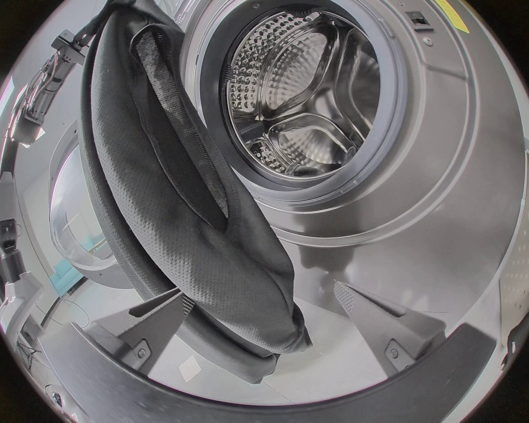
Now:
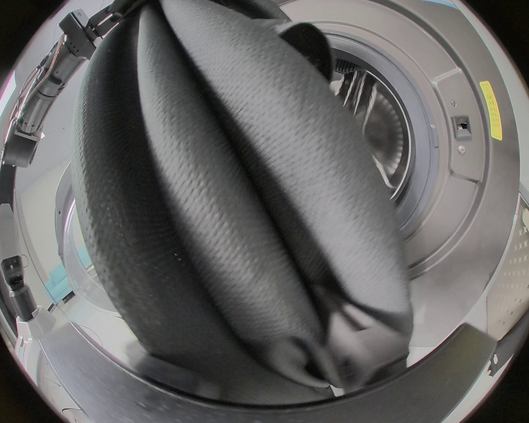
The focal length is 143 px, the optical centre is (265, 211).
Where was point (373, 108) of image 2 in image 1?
[359, 65]
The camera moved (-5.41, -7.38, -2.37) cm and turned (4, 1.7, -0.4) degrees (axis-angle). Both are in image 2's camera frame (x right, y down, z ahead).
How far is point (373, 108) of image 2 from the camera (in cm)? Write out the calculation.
Same point in image 1: (359, 65)
Lens distortion: too large to triangulate
Depth ~ 27.0 cm
